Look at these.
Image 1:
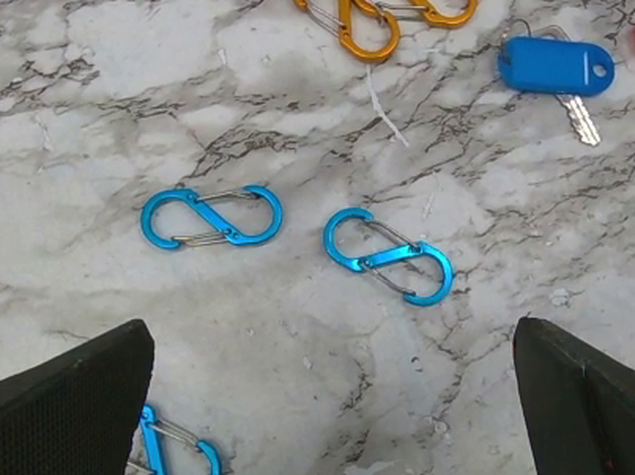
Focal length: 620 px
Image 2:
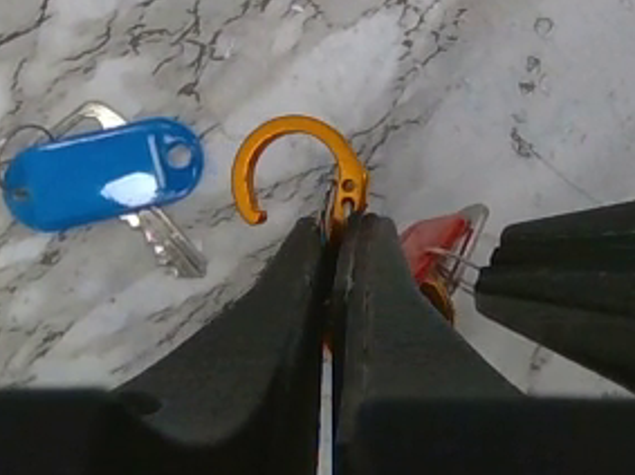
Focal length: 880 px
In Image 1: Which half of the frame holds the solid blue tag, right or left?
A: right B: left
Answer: A
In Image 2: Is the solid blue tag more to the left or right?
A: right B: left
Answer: B
